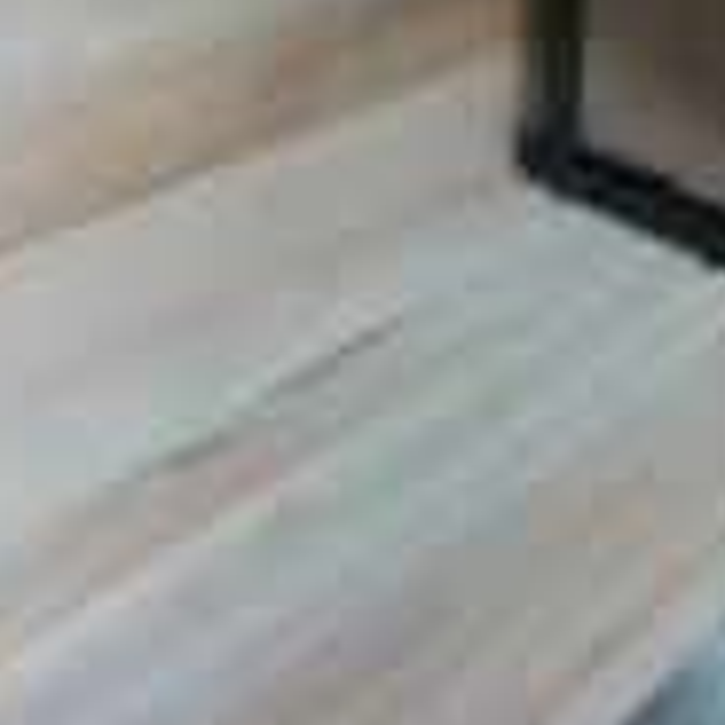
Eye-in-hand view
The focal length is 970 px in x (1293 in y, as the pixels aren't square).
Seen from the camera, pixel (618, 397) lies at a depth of 56 centimeters.
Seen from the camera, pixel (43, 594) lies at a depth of 36 centimeters.
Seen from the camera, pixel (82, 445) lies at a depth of 36 centimeters.
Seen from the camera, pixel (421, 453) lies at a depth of 47 centimeters.
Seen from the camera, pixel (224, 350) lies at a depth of 39 centimeters.
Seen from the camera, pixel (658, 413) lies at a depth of 59 centimeters.
